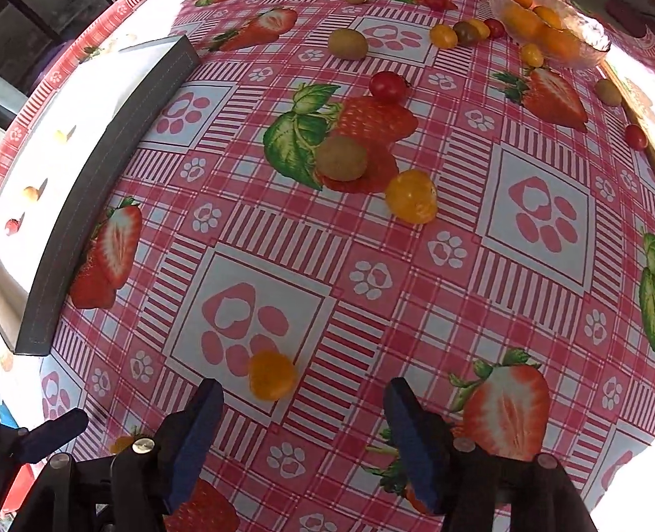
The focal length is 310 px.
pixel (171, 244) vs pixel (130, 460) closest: pixel (130, 460)
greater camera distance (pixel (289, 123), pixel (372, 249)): pixel (289, 123)
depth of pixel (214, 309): 150 mm
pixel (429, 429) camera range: 79 mm
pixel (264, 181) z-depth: 167 mm
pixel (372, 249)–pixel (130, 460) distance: 130 mm
